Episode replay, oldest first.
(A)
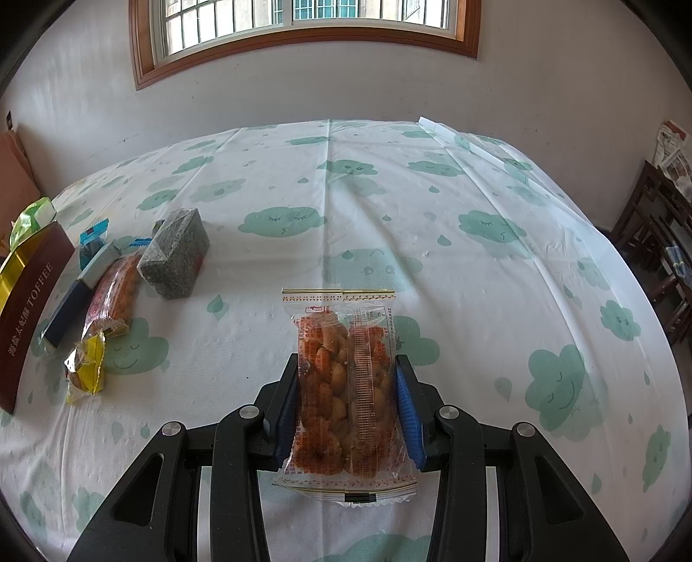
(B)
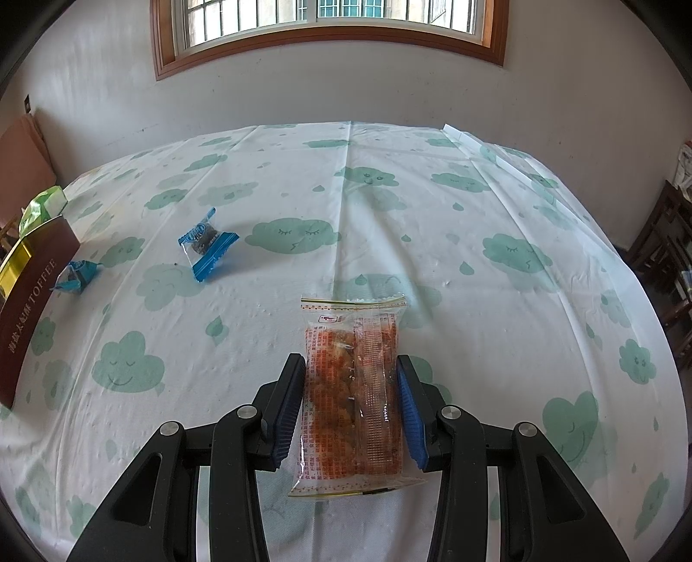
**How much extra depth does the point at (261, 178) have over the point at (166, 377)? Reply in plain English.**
The point at (261, 178) sits 14.1 centimeters further back.

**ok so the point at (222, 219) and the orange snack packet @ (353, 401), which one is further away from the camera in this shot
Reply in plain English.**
I'd go with the point at (222, 219).

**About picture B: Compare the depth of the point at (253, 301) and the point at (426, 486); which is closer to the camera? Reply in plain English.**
Going with the point at (426, 486).

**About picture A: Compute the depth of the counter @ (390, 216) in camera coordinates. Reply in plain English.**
It's 21.3 centimeters away.

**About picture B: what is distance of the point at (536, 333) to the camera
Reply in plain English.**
Looks like 14.0 centimeters.

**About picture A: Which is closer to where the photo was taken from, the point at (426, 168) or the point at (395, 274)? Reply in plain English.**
Should be the point at (395, 274).

